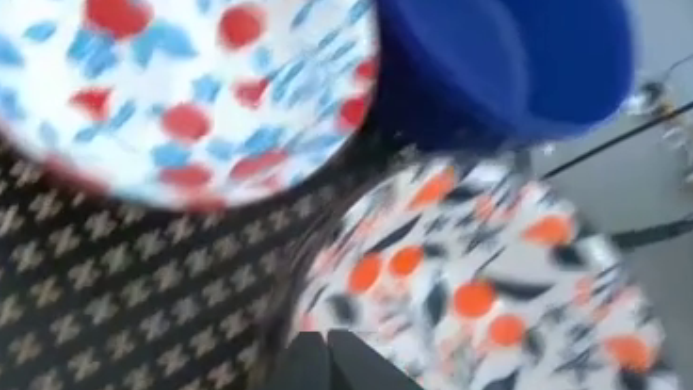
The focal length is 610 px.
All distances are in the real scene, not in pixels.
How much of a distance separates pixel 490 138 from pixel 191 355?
0.12m

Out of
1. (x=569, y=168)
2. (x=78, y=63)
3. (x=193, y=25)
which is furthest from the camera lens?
(x=569, y=168)

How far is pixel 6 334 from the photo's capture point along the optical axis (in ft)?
0.48

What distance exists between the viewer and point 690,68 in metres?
2.69

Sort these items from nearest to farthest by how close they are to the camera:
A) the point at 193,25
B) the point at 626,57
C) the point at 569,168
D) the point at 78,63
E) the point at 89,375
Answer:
the point at 89,375
the point at 78,63
the point at 193,25
the point at 626,57
the point at 569,168

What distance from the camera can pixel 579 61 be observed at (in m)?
0.27

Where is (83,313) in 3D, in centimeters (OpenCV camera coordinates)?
(-7.2, 3.2, 15.9)

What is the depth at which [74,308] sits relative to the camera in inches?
6.22

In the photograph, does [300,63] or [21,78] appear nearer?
[21,78]

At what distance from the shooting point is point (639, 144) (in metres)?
2.33

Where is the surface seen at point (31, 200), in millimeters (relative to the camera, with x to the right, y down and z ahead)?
(-88, 1, 162)

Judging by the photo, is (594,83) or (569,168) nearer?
(594,83)

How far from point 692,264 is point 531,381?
7.837 feet

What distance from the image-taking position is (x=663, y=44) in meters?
2.65

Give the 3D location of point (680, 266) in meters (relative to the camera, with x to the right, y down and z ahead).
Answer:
(1.135, 0.253, 2.230)

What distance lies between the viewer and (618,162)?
87.59 inches

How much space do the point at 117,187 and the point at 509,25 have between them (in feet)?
0.71

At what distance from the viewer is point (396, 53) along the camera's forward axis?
0.21 m

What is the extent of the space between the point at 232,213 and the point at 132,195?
7.5 centimetres

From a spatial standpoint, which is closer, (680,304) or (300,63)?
(300,63)

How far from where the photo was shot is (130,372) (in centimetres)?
16.0

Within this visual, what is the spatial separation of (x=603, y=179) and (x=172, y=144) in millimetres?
2156
